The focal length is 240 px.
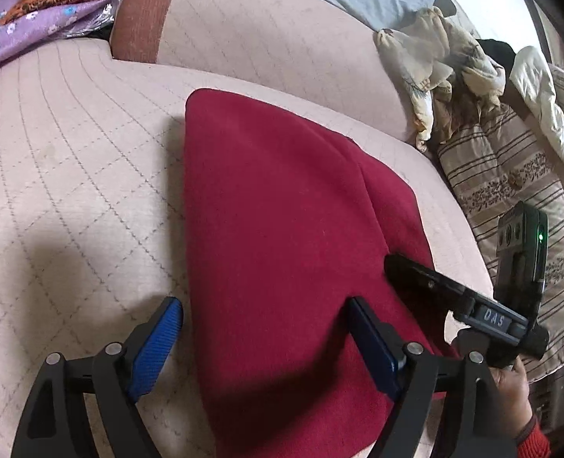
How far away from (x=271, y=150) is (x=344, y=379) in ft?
0.473

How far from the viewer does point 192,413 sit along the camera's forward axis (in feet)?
0.284

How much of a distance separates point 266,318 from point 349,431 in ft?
0.244

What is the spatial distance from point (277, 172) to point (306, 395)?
127 mm

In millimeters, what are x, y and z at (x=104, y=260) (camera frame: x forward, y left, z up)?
(108, 100, -17)

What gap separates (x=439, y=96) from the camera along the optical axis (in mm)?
466

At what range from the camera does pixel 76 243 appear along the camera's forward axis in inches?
4.03

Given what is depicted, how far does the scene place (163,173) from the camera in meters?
0.158

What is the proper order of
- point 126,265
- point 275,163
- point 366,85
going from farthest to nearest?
point 366,85 > point 275,163 > point 126,265

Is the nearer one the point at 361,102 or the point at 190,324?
the point at 190,324

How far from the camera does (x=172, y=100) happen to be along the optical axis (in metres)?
0.213

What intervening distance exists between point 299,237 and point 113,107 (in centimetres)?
22.0

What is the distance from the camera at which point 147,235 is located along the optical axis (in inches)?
5.06

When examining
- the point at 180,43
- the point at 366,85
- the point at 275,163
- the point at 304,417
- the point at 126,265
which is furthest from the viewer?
the point at 366,85

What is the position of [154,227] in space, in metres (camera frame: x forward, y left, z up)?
(0.134, 0.079, 0.002)

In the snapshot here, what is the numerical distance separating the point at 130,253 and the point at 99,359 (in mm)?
77

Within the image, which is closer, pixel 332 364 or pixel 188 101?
pixel 332 364

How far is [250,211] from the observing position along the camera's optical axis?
0.412ft

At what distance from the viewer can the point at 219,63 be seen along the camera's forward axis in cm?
31.1

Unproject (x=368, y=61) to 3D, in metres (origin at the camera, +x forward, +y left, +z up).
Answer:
(0.376, -0.182, 0.339)

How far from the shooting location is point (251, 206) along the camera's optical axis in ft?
0.419

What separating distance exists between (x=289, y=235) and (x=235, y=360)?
0.227ft

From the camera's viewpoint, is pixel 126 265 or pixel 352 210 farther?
pixel 352 210
